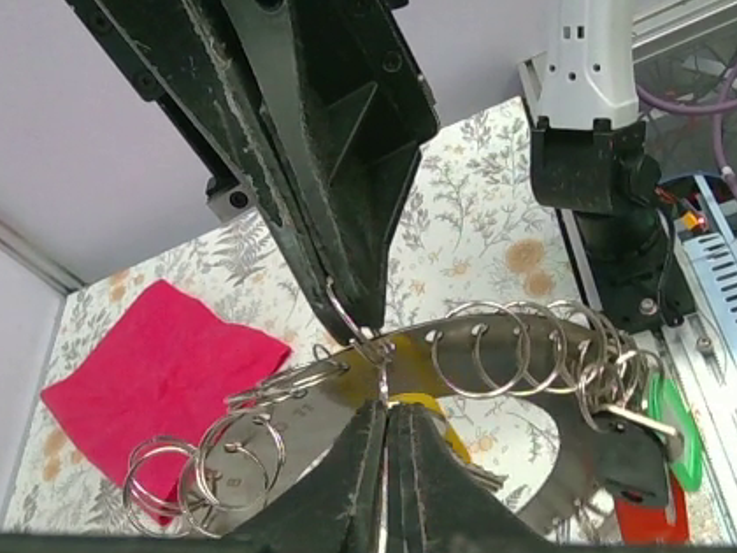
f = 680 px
Point 455,299 lies at roughly 66.9 centimetres from the camera.
The 3D distance between point 44,25 and point 455,299 comes to 54.2 centimetres.
The distance from point 44,381 to point 116,522 is 30.4 centimetres.
